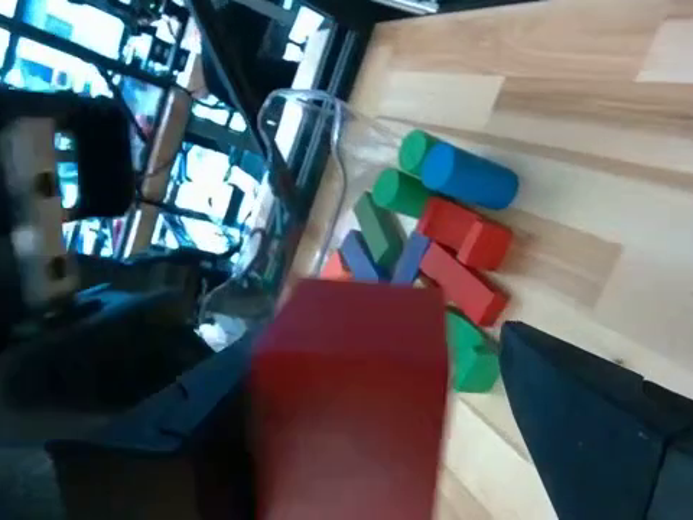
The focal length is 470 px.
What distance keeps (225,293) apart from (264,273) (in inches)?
2.08

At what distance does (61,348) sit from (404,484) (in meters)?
0.09

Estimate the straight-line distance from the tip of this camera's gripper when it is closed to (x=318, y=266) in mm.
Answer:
415

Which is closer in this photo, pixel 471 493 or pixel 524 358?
pixel 524 358

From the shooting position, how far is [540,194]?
29.9cm

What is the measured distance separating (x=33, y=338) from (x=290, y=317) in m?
0.07

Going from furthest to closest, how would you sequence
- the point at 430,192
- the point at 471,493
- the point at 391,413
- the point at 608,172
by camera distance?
the point at 430,192
the point at 471,493
the point at 608,172
the point at 391,413

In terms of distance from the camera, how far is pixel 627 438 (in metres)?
0.06

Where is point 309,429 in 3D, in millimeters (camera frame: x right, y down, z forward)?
(-6, 27, 74)

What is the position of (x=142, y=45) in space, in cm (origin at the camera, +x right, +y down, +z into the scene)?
(-82.1, -86.2, 187.6)

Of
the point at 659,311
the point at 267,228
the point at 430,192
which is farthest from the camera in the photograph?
the point at 267,228

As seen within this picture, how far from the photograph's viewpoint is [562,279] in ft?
0.90

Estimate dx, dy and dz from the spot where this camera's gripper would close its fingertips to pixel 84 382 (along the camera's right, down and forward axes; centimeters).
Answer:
(-7.4, 0.9, 0.3)

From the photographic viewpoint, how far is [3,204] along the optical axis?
0.11m

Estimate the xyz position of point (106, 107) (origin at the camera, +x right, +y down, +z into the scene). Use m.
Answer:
(-0.069, -0.044, 0.134)

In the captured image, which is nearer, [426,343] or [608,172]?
[426,343]

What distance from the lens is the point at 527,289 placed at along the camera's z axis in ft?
0.96

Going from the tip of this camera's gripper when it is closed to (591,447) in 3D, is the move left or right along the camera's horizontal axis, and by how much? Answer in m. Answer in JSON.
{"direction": "right", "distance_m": 0.028}

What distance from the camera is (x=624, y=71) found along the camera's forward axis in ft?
0.87

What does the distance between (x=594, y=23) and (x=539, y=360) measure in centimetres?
28.8

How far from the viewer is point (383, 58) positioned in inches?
19.55

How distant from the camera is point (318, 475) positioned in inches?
3.02

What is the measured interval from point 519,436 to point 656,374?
0.286 ft

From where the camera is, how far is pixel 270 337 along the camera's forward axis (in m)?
0.08

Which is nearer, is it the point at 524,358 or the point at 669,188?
the point at 524,358

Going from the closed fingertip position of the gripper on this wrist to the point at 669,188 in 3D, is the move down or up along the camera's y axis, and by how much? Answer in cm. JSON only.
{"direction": "up", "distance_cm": 5.6}

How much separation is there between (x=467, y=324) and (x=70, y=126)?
25.5cm
